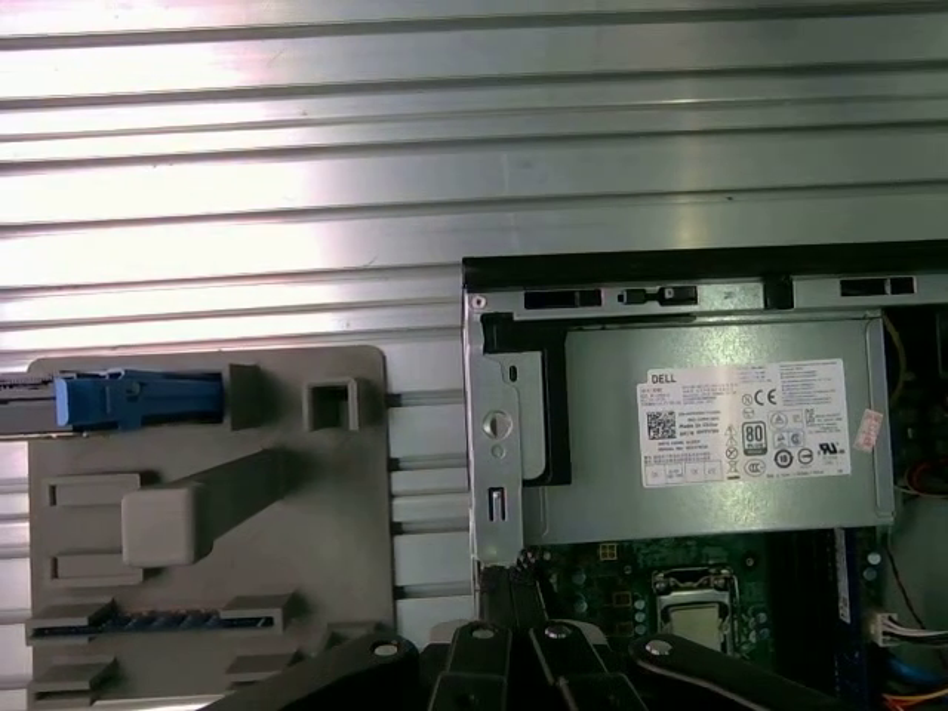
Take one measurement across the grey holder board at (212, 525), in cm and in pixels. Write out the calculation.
Actual size ≈ 21.6 cm
Opposite edges: (32, 533), (388, 518)
Size in pixels = √((388 - 32)² + (533 - 518)²) = 356 px
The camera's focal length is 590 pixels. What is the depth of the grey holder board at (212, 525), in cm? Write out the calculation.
Depth = focal length · actual size / size in pixels = 590 · 21.6 / 356 = 35.8 cm
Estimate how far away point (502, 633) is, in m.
0.112
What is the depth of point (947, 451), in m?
0.335
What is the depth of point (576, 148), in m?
0.373
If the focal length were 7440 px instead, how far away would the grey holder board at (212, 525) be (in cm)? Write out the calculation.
Depth = focal length · actual size / size in pixels = 7440 · 21.6 / 356 = 451.4 cm
